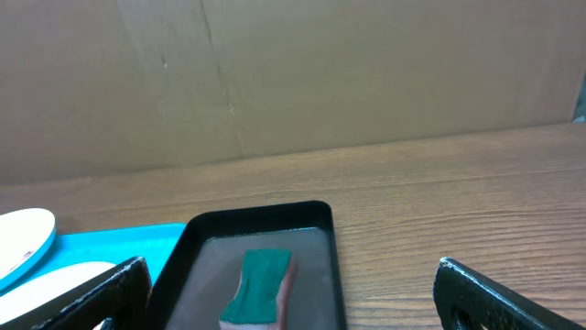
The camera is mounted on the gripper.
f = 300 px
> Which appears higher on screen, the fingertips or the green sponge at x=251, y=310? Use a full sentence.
In the picture, the fingertips appear higher than the green sponge at x=251, y=310.
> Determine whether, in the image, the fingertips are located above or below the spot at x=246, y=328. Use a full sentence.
The fingertips appear above the spot at x=246, y=328 in the image.
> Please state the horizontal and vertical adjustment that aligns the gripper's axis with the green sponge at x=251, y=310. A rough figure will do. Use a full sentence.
To line the gripper up with the green sponge at x=251, y=310, it should move 4 cm left and 16 cm down.
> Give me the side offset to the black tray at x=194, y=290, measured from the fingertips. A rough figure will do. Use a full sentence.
The lateral offset of the black tray at x=194, y=290 from the gripper fingertips is 11 cm left.
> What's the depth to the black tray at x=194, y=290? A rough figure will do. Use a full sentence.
The black tray at x=194, y=290 sits 33 cm from the camera.
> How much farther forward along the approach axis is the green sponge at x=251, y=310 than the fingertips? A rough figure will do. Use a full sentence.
Moving straight along its axis, the tool tip reaches the level of the green sponge at x=251, y=310 after 12 cm.
